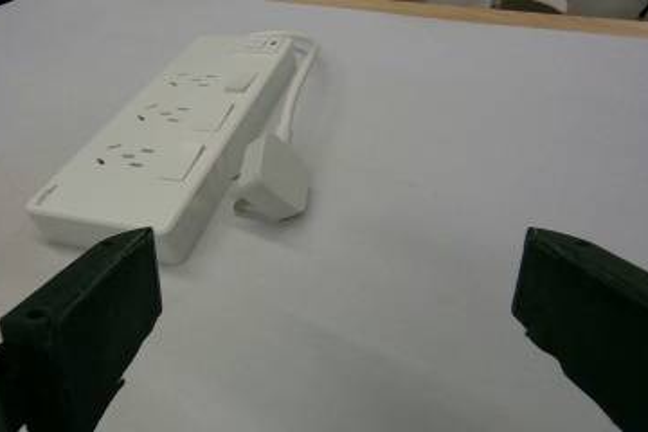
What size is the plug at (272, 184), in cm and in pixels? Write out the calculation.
True size ≈ 4.1 cm
Edges: (268, 218), (279, 140)
Apparent size = √((279 - 268)² + (218 - 140)²) = 79 px
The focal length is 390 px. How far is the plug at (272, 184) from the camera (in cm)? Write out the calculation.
Distance = focal length · true size / apparent size = 390 · 4.1 / 79 = 20.2 cm
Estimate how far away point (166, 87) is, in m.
0.275
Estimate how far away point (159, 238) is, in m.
0.180
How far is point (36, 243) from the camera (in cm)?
21.2
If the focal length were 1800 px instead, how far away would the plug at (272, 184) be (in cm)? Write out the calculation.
Distance = focal length · true size / apparent size = 1800 · 4.1 / 79 = 93.4 cm
